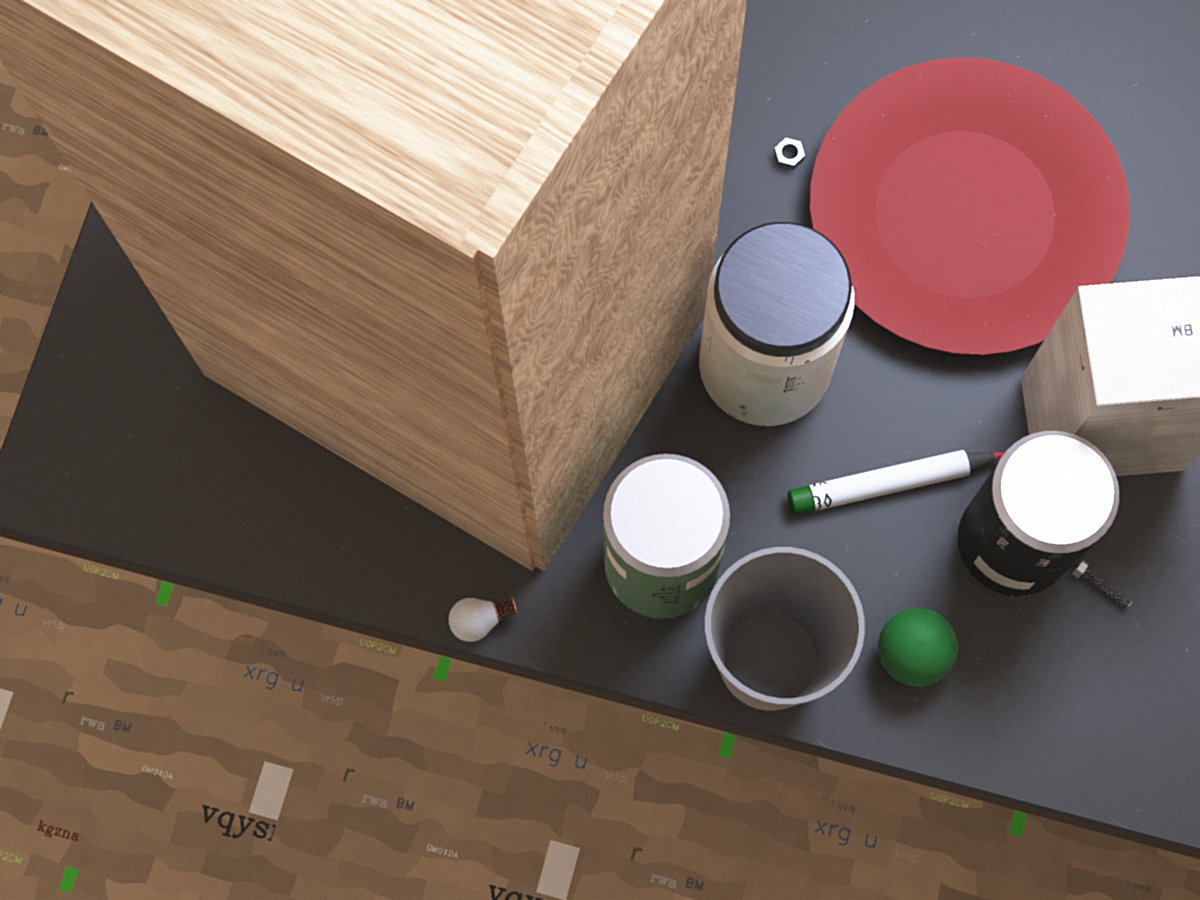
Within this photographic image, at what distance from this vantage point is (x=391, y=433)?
3.393ft

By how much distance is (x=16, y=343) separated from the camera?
6.249 ft

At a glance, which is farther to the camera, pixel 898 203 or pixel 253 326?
pixel 898 203

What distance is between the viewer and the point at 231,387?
1.183 metres

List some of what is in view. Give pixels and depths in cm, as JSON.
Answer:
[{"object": "cup", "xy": [783, 627], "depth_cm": 115.0}, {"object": "marker", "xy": [887, 480], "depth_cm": 116.1}]

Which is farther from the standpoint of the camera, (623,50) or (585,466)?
(585,466)

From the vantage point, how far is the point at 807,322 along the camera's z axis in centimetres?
105.8

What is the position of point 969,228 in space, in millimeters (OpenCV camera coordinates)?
(223, -134, 1214)

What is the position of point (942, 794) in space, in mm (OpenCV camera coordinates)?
(303, 305, 1784)

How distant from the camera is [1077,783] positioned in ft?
3.702

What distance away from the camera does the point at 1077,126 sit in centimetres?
121.7

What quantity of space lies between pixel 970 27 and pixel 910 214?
0.134 m

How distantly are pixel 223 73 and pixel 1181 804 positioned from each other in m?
0.704

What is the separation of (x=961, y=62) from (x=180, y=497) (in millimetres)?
537

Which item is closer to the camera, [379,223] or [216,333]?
[379,223]

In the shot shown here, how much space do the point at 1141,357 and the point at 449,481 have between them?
36.4 centimetres

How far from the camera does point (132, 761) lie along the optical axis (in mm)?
1797

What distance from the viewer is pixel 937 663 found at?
1109 mm
